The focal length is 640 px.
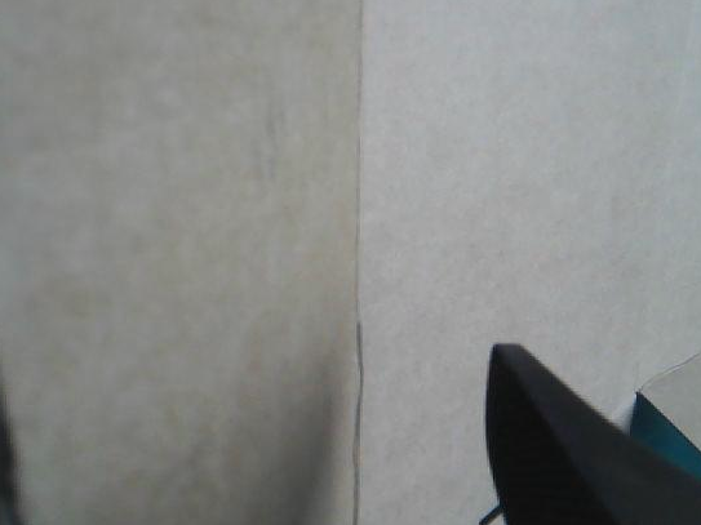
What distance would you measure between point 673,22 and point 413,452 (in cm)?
16.0

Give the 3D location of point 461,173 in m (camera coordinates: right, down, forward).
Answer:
(0.027, -0.022, 0.154)

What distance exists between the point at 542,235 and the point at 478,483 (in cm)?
8.2

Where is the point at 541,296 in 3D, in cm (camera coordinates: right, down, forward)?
(6.0, 1.0, 20.0)

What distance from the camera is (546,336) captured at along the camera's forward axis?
0.688 feet

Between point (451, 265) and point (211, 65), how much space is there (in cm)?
8.4

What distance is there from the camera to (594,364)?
244mm

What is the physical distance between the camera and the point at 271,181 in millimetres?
116

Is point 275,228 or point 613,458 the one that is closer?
point 613,458

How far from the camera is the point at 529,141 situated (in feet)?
0.558

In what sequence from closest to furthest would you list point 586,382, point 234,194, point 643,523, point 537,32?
point 643,523 < point 234,194 < point 537,32 < point 586,382

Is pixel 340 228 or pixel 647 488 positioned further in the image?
pixel 340 228

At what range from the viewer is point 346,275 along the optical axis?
136 mm

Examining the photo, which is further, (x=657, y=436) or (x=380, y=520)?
(x=657, y=436)

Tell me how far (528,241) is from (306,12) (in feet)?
0.336

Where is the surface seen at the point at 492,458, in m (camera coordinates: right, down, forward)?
(0.025, 0.034, 0.113)

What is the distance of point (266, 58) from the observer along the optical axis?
0.107m

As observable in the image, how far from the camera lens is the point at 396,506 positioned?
7.00 inches

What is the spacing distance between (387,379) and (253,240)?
0.059m

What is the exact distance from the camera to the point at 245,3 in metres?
0.102

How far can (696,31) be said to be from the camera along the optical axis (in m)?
0.219

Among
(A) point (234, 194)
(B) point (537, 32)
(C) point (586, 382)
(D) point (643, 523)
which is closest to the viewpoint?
(D) point (643, 523)
